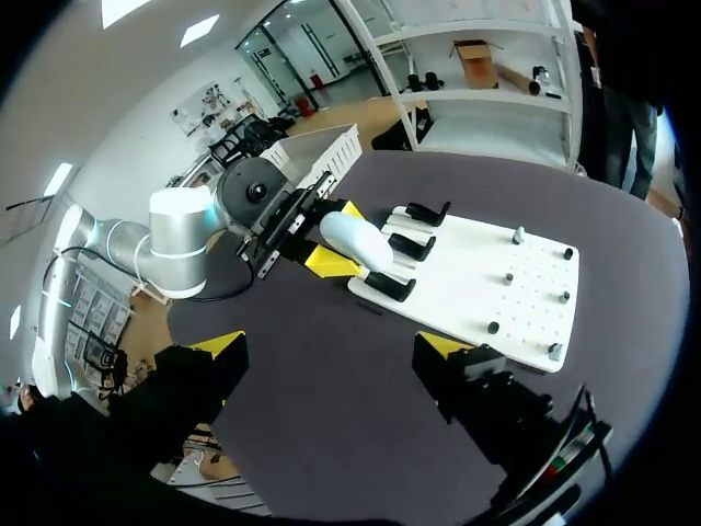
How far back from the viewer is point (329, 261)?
18.1cm

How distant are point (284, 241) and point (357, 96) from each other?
424.6 cm

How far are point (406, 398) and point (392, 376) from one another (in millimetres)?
31

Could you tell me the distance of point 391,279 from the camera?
10.56 inches

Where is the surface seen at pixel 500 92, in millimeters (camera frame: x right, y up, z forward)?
(857, 858, 754)

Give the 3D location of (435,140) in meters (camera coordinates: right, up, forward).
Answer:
(0.713, 0.832, 1.425)

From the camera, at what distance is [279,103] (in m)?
3.993

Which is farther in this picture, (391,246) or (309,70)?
(309,70)

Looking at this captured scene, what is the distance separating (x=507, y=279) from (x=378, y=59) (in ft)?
4.772

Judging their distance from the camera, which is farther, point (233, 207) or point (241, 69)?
point (241, 69)

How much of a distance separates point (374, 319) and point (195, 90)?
15.712 ft

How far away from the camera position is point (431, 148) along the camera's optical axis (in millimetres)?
1400

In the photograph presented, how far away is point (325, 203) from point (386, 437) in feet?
0.831

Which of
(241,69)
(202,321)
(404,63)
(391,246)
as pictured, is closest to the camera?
(391,246)

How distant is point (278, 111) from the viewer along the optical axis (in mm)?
4132

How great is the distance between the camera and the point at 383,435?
0.620 feet

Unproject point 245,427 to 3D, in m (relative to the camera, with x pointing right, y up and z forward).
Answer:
(-0.136, -0.258, 0.255)

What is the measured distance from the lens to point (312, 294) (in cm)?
35.0

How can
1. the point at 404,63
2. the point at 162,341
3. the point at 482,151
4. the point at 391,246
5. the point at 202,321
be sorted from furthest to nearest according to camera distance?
the point at 404,63 > the point at 162,341 > the point at 482,151 > the point at 202,321 > the point at 391,246

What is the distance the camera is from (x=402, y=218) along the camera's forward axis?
0.343m

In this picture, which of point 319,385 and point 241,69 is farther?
point 241,69

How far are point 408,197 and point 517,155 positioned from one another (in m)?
1.268

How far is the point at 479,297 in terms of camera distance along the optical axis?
223mm
